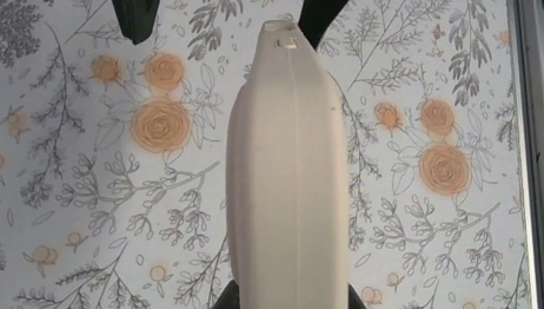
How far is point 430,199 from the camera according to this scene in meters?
0.36

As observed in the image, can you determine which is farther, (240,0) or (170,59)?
(240,0)

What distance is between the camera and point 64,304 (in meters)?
0.30

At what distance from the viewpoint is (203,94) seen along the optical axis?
35.5 cm

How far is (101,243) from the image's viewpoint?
0.32m

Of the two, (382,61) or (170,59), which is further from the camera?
(382,61)

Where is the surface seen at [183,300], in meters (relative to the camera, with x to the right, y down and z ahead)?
(-0.053, 0.087, 0.313)

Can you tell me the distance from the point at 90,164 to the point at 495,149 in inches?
11.37

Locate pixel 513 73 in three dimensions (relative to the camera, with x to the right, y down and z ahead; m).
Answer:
(0.195, -0.065, 0.404)

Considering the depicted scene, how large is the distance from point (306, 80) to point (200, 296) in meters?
0.28

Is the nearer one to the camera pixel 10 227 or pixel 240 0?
pixel 10 227

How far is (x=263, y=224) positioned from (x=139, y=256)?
0.28 meters

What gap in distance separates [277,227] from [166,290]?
0.910ft

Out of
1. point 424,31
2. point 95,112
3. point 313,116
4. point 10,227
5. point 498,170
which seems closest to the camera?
point 313,116

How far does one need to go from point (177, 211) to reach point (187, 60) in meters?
0.11

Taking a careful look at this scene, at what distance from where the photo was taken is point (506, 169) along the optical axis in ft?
1.23

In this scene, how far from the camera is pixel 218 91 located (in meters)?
0.36

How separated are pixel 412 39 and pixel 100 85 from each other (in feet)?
0.78

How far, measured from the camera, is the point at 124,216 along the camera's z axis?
322 mm

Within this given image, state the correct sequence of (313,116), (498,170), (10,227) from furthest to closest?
(498,170) → (10,227) → (313,116)

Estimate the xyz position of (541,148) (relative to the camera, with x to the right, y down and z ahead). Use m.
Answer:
(0.206, -0.005, 0.386)

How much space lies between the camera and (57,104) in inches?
13.27

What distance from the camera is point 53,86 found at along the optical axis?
0.34m
